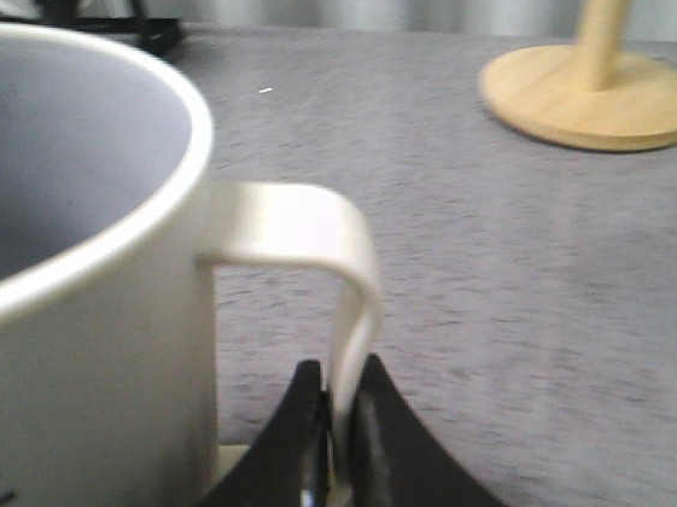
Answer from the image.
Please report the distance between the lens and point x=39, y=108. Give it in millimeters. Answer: Its depth is about 104 millimeters.
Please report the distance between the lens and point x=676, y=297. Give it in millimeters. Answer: Its depth is about 230 millimeters.
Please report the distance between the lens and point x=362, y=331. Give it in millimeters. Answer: Its depth is about 90 millimeters.
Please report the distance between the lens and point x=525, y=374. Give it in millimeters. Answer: Its depth is about 201 millimeters.
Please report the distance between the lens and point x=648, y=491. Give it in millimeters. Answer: Its depth is about 166 millimeters.
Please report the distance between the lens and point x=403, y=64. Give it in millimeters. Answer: Its depth is about 444 millimeters.
